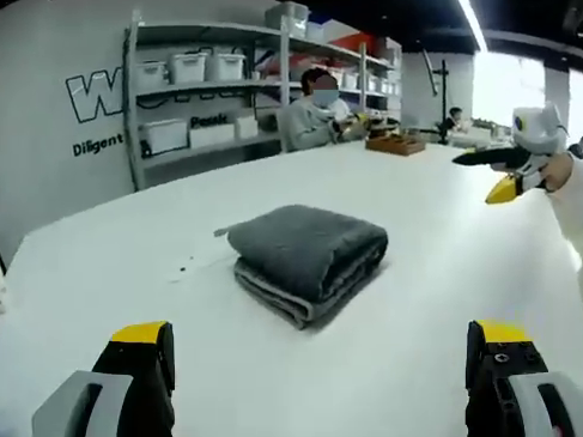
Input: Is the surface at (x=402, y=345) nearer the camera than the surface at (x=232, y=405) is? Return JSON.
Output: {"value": false}
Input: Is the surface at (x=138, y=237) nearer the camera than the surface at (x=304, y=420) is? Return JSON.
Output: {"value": false}
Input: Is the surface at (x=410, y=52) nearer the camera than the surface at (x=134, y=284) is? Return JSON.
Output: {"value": false}
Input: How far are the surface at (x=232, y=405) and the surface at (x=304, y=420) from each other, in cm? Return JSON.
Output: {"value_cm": 6.5}
